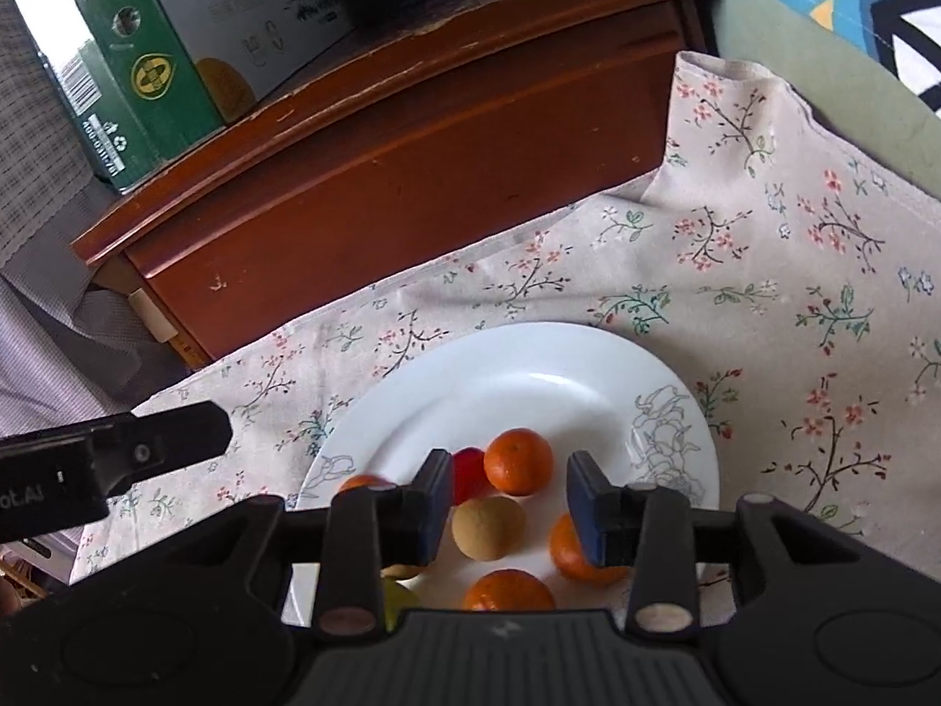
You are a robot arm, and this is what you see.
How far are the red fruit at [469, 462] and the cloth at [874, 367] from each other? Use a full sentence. The red fruit at [469, 462] and the cloth at [874, 367] are 19.3 cm apart.
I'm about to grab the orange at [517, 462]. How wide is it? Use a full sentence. The width of the orange at [517, 462] is 2.9 cm.
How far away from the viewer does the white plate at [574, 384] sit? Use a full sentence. The picture puts the white plate at [574, 384] at a depth of 26.2 cm.
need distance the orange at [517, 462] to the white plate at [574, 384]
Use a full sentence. From the orange at [517, 462] to the white plate at [574, 384] it is 5.9 cm.
